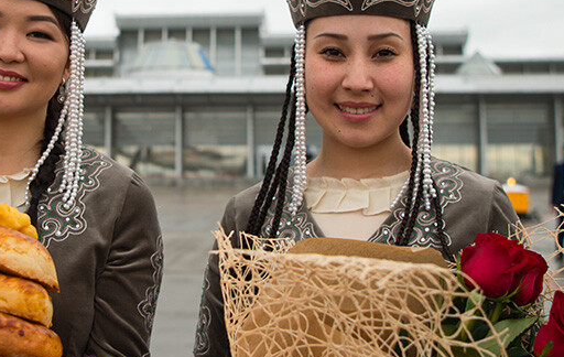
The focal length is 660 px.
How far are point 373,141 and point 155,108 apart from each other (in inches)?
1213

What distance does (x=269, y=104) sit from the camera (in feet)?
105

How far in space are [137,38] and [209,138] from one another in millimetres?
13304

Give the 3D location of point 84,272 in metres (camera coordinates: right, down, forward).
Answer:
(-0.49, 0.23, 1.62)

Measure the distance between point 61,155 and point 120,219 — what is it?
28 cm

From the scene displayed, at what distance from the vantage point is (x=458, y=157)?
3225 centimetres

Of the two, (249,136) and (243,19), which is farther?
(243,19)

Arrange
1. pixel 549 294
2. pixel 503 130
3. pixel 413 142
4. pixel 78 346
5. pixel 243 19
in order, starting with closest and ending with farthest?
pixel 549 294
pixel 78 346
pixel 413 142
pixel 503 130
pixel 243 19

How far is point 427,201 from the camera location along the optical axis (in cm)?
176

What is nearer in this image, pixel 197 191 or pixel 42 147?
pixel 42 147

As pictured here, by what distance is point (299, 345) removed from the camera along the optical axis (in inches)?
43.1

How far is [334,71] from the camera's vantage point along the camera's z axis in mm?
1690

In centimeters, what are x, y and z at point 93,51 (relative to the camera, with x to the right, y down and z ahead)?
(-1285, -859, 4320)

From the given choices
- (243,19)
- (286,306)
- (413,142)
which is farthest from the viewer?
(243,19)

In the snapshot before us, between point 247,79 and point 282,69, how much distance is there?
12027 millimetres

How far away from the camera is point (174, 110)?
31.8m

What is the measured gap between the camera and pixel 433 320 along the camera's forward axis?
976mm

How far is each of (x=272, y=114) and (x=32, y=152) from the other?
31364 millimetres

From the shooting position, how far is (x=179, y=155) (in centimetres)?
3187

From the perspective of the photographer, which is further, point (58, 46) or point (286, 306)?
point (58, 46)

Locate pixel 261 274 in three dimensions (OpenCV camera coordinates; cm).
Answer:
(-4, 16, 114)

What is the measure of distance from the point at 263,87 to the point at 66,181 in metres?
28.9

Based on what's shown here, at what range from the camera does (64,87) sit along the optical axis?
6.08ft
